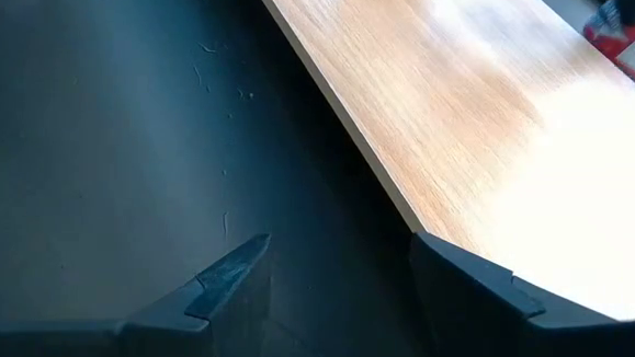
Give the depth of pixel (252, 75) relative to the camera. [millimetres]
approx. 256 mm
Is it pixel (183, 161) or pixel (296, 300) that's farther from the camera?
pixel (183, 161)
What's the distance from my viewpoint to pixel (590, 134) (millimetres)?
approx. 207 mm
